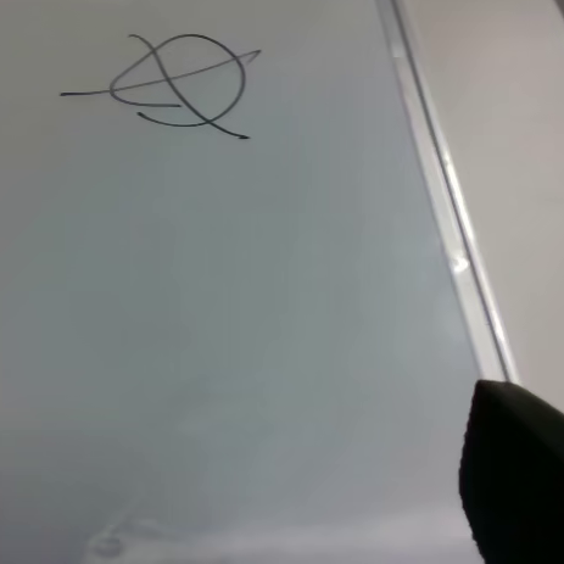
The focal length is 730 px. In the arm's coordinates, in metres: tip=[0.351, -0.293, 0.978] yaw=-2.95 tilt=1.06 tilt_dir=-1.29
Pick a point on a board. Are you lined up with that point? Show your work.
Board: at (234, 345)
Spot straight below the gripper: below the picture
Error right in the picture: about -0.020 m
Error up in the picture: about 0.170 m
Picture right, in the arm's axes = (cos(yaw), sin(yaw)) = (cos(-2.95), sin(-2.95)) = (-0.982, -0.190)
Picture up, in the arm's axes = (-sin(yaw), cos(yaw)) = (0.190, -0.982)
Move = error right * picture right + error up * picture up = -0.020 * (-0.982, -0.190) + 0.170 * (0.190, -0.982) = (0.052, -0.163) m
Goal = tip + move = (0.351, -0.293) + (0.052, -0.163) = (0.403, -0.456) m
Distance to move = sqrt(0.052^2 + (-0.163)^2) = 0.171 m
Lined up (within 0.02 m)? 0.171 >= 0.02, so no
